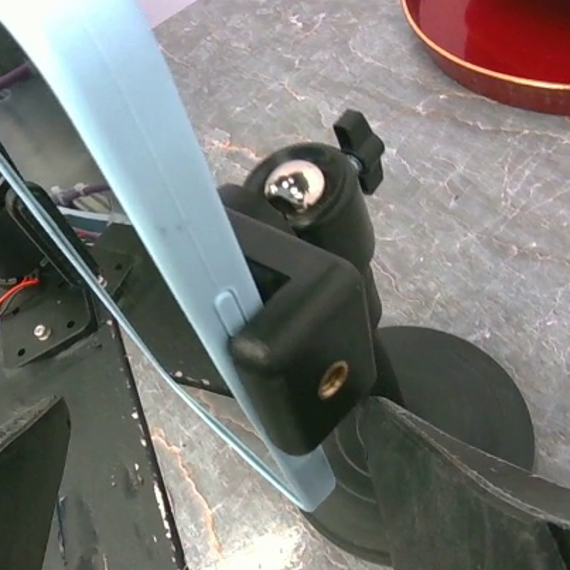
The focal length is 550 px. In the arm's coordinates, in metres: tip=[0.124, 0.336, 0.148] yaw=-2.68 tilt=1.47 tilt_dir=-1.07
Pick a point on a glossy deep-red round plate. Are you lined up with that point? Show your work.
Glossy deep-red round plate: at (555, 54)
Going straight down, the gripper lands at: (322, 529)
Error right in the image ≈ 0.175 m
Error up in the image ≈ 0.260 m
Image right, in the arm's axes = (cos(yaw), sin(yaw)) = (cos(-2.68), sin(-2.68)) = (-0.895, -0.445)
Image up, in the arm's axes = (-sin(yaw), cos(yaw)) = (0.445, -0.895)
Move = error right * image right + error up * image up = 0.175 * (-0.895, -0.445) + 0.260 * (0.445, -0.895) = (-0.041, -0.311) m
Goal = tip + move = (0.124, 0.336) + (-0.041, -0.311) = (0.083, 0.025) m
Distance to move = sqrt((-0.041)^2 + (-0.311)^2) = 0.314 m
Lined up (within 0.02 m)? 0.314 >= 0.02, so no
